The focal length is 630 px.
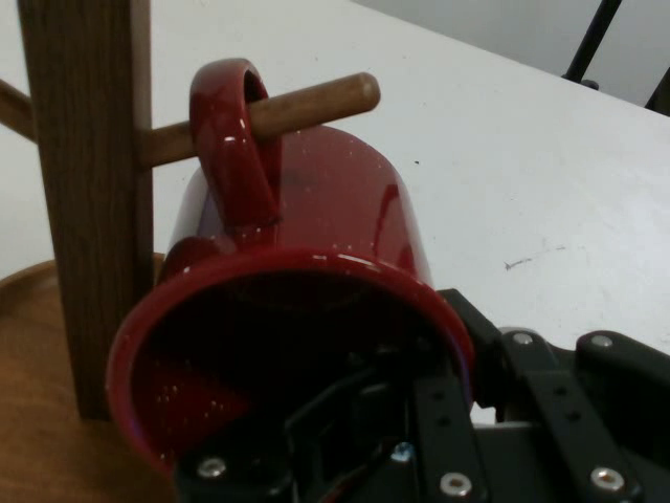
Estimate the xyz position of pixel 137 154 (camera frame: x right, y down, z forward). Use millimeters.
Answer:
(-49, -24, 159)

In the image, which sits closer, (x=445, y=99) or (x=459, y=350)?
(x=459, y=350)

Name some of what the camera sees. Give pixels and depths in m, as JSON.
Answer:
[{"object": "mug", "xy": [345, 209], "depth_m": 0.156}]

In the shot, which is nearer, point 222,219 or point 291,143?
point 222,219

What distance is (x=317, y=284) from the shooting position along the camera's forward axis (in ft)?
0.768

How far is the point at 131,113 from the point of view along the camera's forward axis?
14.9 cm

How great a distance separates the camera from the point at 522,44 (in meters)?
0.886

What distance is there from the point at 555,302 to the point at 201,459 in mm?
282

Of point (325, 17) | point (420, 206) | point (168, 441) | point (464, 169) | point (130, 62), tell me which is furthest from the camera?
point (325, 17)

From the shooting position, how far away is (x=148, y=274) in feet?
0.650

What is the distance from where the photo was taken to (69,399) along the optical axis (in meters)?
0.246

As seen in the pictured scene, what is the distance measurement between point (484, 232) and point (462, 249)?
25mm

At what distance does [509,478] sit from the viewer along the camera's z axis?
0.339ft

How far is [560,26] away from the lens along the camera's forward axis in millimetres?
862

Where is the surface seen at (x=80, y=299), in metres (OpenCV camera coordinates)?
(-0.076, 0.014, 0.191)

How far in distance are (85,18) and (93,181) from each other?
43mm

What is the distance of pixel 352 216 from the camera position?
0.503 ft

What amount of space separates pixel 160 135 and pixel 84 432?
135 mm
